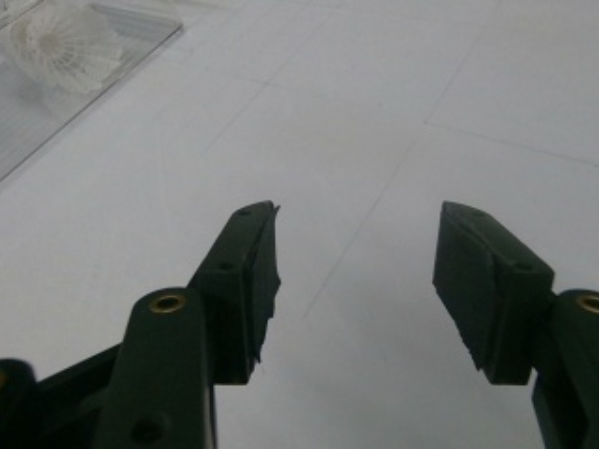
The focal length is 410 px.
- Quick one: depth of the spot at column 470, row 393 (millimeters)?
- About 151 millimeters.
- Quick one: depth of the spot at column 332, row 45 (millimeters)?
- About 303 millimeters.
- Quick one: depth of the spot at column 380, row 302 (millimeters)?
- About 181 millimeters.
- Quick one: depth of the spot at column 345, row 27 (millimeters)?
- About 315 millimeters.
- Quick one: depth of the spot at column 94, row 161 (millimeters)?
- About 288 millimeters.
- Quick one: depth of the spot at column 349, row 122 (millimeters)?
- About 252 millimeters.
